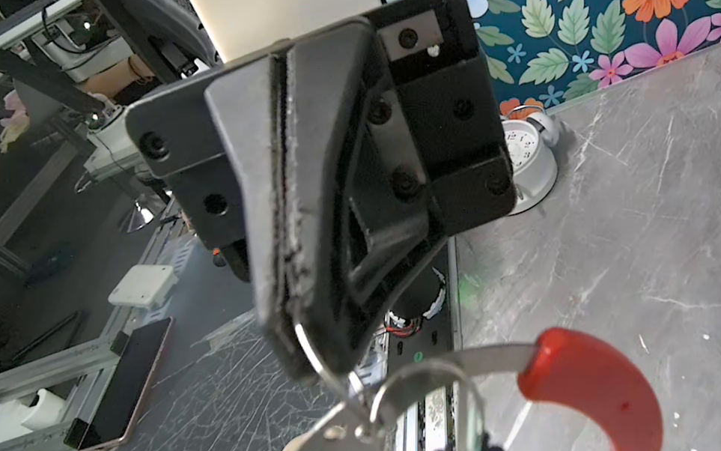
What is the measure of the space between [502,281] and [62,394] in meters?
0.67

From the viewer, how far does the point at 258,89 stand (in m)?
0.13

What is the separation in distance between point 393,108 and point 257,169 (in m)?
0.05

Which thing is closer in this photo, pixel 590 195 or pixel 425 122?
pixel 425 122

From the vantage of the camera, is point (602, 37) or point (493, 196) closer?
point (493, 196)

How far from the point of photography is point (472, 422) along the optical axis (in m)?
0.10

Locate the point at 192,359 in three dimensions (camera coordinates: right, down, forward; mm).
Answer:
(-209, 160, 734)

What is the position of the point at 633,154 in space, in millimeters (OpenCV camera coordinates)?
(327, -79, 550)

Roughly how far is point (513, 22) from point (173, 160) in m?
0.65

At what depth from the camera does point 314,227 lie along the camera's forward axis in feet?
0.32

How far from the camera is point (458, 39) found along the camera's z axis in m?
0.15

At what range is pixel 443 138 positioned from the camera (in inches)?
6.18

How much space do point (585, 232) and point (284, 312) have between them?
1.653ft

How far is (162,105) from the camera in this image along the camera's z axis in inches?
5.90

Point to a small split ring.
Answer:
(316, 363)

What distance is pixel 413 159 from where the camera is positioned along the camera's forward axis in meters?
0.15

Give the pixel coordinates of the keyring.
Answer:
(492, 352)

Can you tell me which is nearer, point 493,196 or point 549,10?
point 493,196

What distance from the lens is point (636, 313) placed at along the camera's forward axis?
436 millimetres
